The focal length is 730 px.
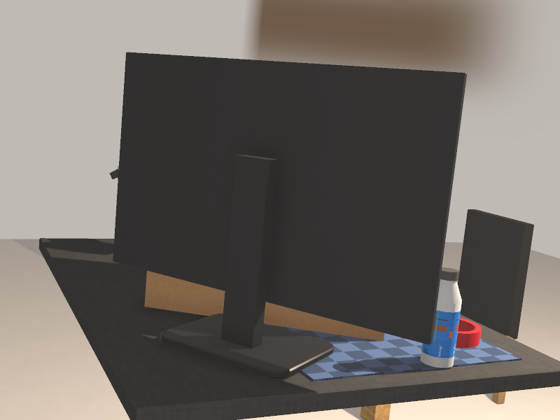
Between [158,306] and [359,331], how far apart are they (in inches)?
13.23

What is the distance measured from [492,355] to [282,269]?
376mm

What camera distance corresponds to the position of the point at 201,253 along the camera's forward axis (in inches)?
43.40

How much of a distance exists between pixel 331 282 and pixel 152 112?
394 mm

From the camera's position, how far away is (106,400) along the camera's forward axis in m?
2.735

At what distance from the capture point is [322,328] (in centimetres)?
117.2

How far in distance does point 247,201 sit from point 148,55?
0.981ft

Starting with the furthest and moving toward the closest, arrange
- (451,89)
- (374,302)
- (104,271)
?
(104,271) > (374,302) > (451,89)

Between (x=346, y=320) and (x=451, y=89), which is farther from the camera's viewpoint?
(x=346, y=320)

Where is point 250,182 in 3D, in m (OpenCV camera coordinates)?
(-0.042, -0.039, 1.014)

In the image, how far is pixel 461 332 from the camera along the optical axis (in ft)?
3.808

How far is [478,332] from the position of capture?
117.4 cm

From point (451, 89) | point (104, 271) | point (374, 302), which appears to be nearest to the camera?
point (451, 89)

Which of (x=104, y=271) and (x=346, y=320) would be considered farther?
(x=104, y=271)

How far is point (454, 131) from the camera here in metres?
0.884

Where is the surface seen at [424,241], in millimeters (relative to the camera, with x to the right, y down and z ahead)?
(182, 39, 914)

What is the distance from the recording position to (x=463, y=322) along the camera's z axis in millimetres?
1233

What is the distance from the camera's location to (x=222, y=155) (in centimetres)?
106.8

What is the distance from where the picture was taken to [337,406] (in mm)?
949

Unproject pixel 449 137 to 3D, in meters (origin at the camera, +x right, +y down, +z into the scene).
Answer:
(0.207, -0.089, 0.888)

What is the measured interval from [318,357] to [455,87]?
420 mm

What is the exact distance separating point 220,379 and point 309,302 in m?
0.164

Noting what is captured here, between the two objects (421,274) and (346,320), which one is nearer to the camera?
(421,274)
